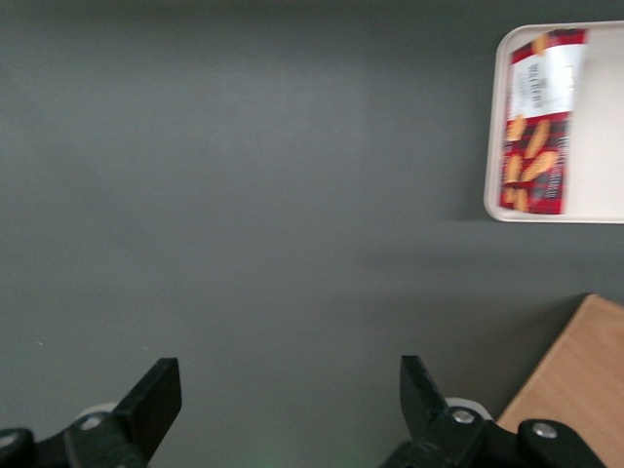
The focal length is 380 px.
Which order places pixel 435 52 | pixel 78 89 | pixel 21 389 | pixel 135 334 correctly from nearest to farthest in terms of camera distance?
pixel 435 52, pixel 78 89, pixel 135 334, pixel 21 389

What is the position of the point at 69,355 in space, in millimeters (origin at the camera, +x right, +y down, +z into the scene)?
(-462, 219, 708)

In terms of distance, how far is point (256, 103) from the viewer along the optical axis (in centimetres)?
57.2

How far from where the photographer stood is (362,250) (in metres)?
0.599

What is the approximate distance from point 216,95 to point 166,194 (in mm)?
180

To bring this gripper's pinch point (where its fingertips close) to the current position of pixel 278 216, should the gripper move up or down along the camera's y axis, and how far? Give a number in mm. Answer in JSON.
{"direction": "up", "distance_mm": 88}

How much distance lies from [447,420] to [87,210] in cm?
69.5

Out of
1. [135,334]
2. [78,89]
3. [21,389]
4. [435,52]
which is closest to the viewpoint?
[435,52]

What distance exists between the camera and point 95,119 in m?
0.608

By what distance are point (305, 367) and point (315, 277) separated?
0.537ft

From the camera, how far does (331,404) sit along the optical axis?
66.2 centimetres

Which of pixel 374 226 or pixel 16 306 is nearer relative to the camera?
pixel 374 226

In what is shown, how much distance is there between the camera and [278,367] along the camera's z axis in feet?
2.164

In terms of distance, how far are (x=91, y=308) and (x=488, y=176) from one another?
2.323ft

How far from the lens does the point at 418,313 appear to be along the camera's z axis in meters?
0.609

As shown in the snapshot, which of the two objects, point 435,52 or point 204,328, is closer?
point 435,52

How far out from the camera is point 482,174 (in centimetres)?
55.4

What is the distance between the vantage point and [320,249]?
0.607 m

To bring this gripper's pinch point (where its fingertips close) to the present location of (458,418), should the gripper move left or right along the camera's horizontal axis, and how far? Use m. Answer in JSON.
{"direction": "right", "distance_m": 0.051}

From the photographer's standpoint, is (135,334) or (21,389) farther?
(21,389)

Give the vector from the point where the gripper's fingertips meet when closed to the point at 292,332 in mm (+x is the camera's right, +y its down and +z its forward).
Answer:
(-27, 107, 480)

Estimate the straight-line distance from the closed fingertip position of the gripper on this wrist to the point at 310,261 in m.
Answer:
0.450

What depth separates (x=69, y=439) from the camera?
0.318ft

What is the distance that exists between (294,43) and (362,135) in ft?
0.539

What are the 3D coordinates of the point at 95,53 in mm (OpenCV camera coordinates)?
(-343, -291, 587)

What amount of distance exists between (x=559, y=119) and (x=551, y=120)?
0.011 metres

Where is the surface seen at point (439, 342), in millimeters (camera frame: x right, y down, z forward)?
(203, 169, 615)
